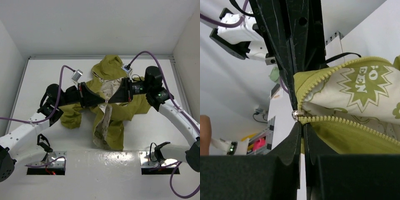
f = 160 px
depth of the spot at (273, 17) (millimetres) ... 156
the spot at (280, 61)–the slider near (295, 114) distance (millimetres) ... 54
3D distance between the spot at (273, 17) and the spot at (281, 44) (millimetres) ... 26
nearer item, the spot at (219, 33) vs the spot at (281, 44) ... spot at (281, 44)
the slider near (295, 114) depth value (millimetres) ... 143
farther from camera (the spot at (257, 104) vs the spot at (280, 61)) ... spot at (257, 104)
farther item, the spot at (303, 121) vs the spot at (221, 90) ... spot at (221, 90)
real distance the spot at (221, 90) to the spot at (219, 33) (millimetres) ... 912
